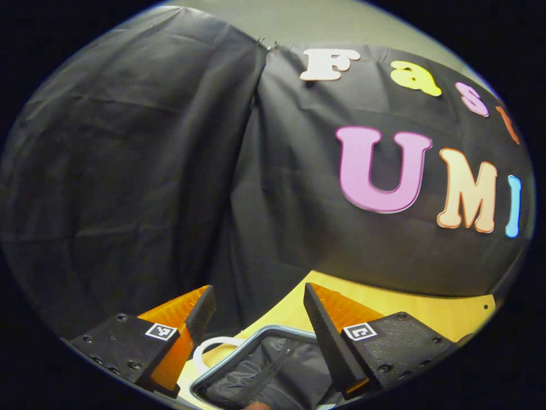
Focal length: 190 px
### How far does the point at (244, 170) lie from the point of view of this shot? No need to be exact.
~72 cm

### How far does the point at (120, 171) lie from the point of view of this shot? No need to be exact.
~37 cm

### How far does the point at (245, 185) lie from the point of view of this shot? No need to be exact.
~72 cm

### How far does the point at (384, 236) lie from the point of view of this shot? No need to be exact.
~52 cm

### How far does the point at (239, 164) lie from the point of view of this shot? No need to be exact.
~72 cm

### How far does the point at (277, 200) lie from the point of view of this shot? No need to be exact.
~71 cm

